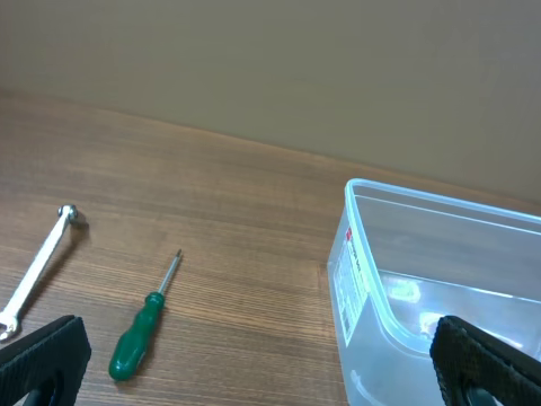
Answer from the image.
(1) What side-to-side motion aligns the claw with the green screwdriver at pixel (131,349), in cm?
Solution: 8.9 centimeters to the left
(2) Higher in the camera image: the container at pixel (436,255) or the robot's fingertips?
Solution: The container at pixel (436,255)
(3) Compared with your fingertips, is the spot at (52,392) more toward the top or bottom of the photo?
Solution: Bottom
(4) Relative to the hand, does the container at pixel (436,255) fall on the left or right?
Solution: Right
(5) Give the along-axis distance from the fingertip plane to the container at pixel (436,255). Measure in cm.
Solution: 24.5 centimeters
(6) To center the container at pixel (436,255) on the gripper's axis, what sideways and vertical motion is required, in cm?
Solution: 17.9 centimeters to the right, 14.1 centimeters down
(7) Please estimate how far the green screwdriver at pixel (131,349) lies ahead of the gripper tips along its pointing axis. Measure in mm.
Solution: 106 millimeters
